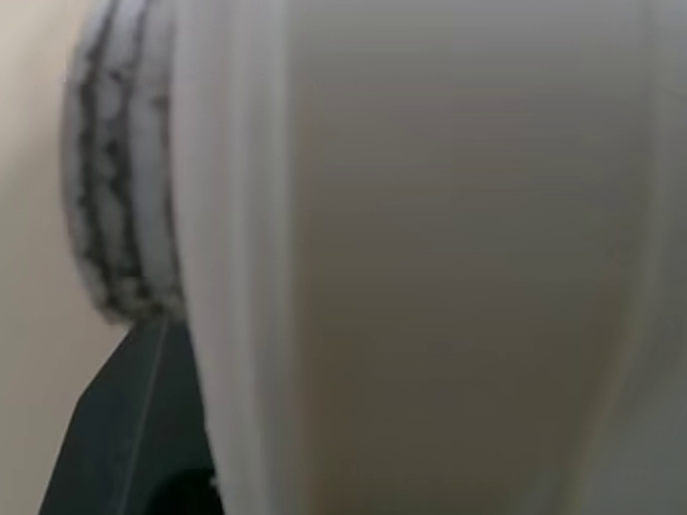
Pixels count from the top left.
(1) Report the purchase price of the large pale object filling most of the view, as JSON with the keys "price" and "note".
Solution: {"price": null, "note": "The photo can't show what the object cost, so I can't tell."}
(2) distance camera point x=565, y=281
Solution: It's 6.2 cm away.
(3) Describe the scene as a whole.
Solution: A smooth, pale object fills most of this blurry close-up, with a ridged, rounded part that has dark grooves beside it on the left. Below that part is a dark angular piece, and the background at the left is a plain beige surface.
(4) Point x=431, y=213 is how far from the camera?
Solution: Looks like 6.1 cm.
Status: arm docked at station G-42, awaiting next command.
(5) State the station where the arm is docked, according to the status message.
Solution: Station G-42
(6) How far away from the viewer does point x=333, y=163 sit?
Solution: It's about 6.0 cm away.
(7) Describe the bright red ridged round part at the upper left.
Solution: The ridged round part at the upper left isn't red; it is whitish-grey with dark grooves.
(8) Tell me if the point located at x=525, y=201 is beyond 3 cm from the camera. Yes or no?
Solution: yes
